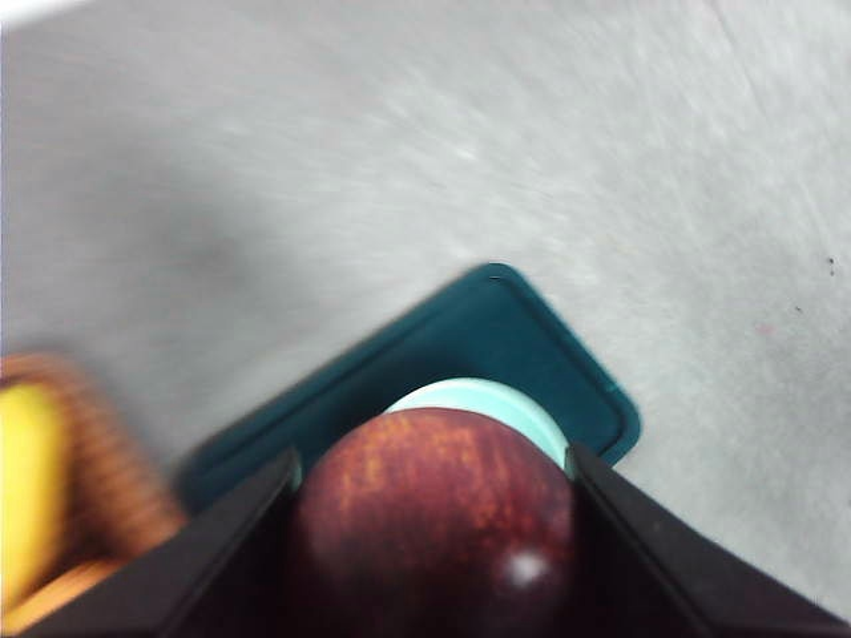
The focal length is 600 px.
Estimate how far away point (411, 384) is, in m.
0.401
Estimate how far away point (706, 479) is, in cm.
41.3
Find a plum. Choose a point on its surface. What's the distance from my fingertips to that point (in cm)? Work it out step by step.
Where the fingertips would meet: pixel (440, 464), depth ≈ 12.3 cm
Plum: pixel (434, 519), depth ≈ 8.5 cm
Forward = object depth − fingertip depth = 8.5 − 12.3 = -3.8 cm
Right of the fingertips ≈ -0.1 cm
Down from the fingertips ≈ -0.2 cm
Total distance = √(forward² + right² + down²) = √((-3.8)² + (-0.1)² + (-0.2)²) = 3.8 cm
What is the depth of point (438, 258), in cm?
44.3
